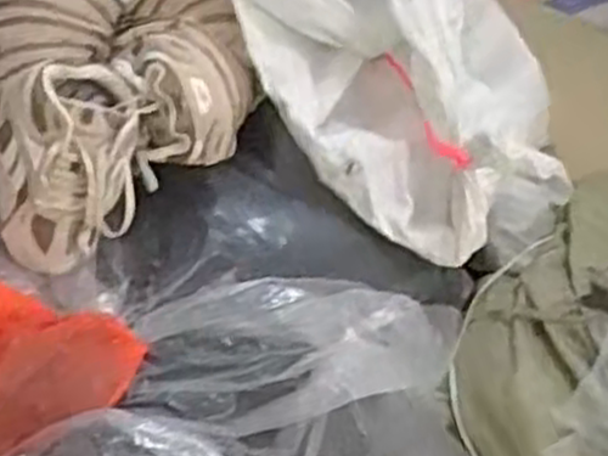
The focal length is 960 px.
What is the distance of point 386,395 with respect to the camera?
961 millimetres

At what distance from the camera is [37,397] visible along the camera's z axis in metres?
0.882

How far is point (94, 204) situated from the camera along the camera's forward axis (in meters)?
1.038

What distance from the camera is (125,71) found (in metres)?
1.027

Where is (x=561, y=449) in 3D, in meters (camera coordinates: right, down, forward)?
(0.261, 0.225, 0.993)

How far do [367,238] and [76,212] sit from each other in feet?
1.172

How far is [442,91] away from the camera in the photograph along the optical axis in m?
1.154

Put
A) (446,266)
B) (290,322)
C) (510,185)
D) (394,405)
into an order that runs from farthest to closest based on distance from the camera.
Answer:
(510,185), (446,266), (290,322), (394,405)

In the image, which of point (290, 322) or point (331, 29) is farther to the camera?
point (331, 29)

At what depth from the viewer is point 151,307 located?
1.043 m

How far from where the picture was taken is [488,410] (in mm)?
1045

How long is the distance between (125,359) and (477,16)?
725 millimetres

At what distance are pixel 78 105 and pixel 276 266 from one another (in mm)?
287

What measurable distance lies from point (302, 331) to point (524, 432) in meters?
0.256

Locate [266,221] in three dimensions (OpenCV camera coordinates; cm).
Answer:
(-4.4, -0.7, 113.4)

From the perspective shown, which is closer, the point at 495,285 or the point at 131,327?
the point at 131,327

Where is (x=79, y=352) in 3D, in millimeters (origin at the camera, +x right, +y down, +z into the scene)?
(-227, 125, 962)

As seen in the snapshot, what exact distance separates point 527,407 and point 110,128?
53.2 centimetres

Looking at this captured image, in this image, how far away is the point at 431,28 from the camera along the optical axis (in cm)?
121.5

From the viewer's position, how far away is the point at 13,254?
40.58 inches

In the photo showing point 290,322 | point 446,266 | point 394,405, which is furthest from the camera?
point 446,266

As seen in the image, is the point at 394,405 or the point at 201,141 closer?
the point at 394,405

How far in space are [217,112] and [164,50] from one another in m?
0.092
